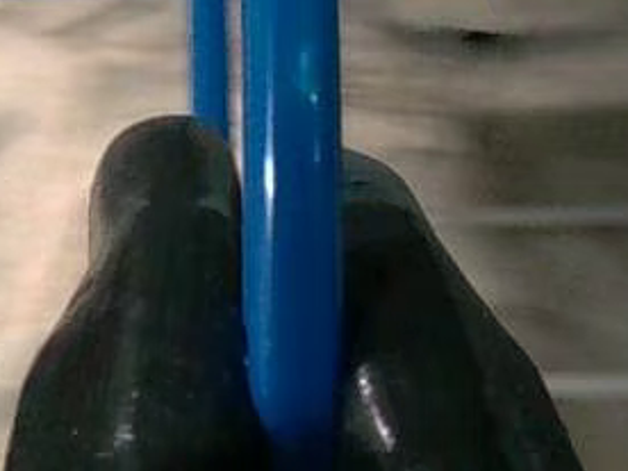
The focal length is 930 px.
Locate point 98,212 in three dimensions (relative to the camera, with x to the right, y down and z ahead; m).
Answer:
(-0.019, -0.002, 0.080)

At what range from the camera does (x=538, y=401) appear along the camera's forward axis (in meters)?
0.06

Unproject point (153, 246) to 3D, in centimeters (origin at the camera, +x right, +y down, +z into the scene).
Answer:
(-1.2, 0.1, 6.7)

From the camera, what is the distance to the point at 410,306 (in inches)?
2.58

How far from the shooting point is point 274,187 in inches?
2.39

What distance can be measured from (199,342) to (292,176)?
0.041 feet

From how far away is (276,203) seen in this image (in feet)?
0.20

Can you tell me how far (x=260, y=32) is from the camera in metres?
0.06

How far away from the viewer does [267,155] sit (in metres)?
0.06

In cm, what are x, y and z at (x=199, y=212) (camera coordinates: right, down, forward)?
(-0.9, -0.2, 7.1)

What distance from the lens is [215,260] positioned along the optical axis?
0.220 ft

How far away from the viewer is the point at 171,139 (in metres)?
0.08

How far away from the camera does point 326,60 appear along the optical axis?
0.199ft
